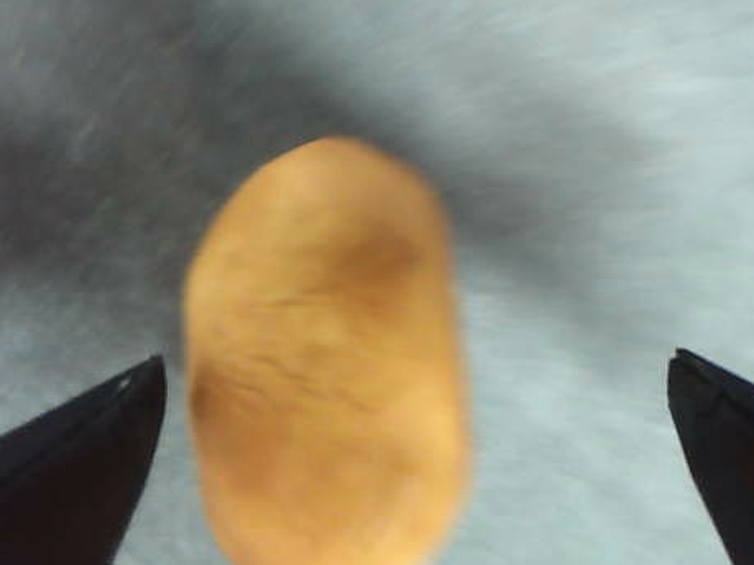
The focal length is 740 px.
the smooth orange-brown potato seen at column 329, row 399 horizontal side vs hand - Left
